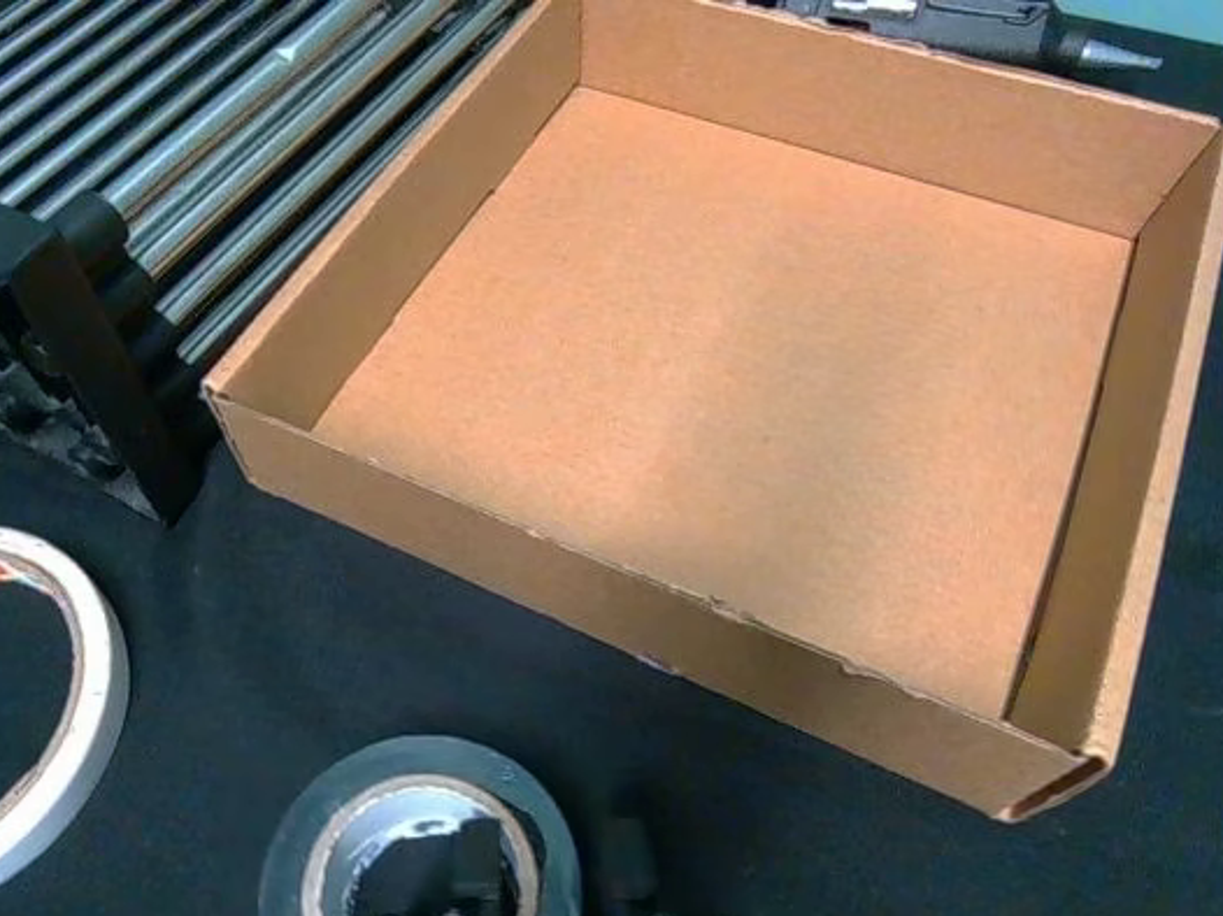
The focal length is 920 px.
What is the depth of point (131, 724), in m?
0.211
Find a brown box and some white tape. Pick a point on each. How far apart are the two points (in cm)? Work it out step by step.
Brown box: pixel (654, 617), depth ≈ 19.3 cm
White tape: pixel (98, 696), depth ≈ 20.4 cm
Offset in the image plane ≈ 12.4 cm
Depth offset = 20.4 - 19.3 = 1.1 cm
Straight-line distance = sqrt(offset in the image plane^2 + depth offset^2) = sqrt(12.4^2 + 1.1^2) = 12.4 cm
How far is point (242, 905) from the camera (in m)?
0.190
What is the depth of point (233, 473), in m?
0.246
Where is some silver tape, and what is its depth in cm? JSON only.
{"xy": [312, 852], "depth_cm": 18.3}
